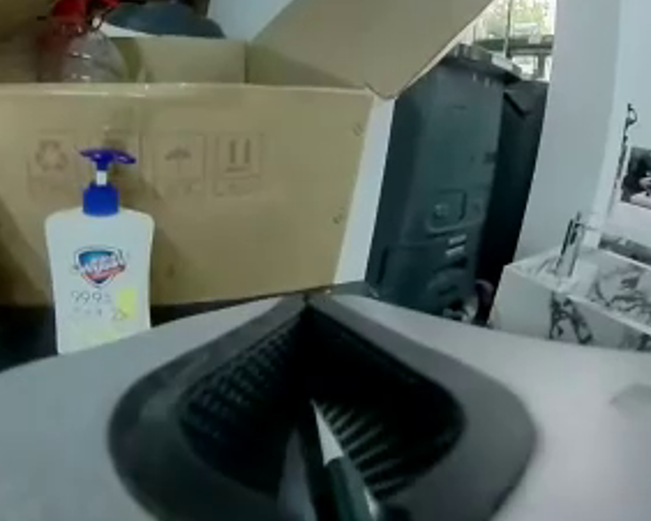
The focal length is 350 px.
Q: I'd like the distance from the camera to pixel column 534, row 141.
A: Estimated at 4.2 ft.
Q: 1.8 ft — is pixel column 243, row 86 closer than that to the camera?
A: Yep
Q: Between pixel column 522, row 130 and pixel column 305, row 107, which is further from where the shot was taken?
A: The farther one is pixel column 522, row 130.
Q: Please tell me the depth of pixel column 326, row 31 as seen from the camera.
A: 1.7 ft, roughly.
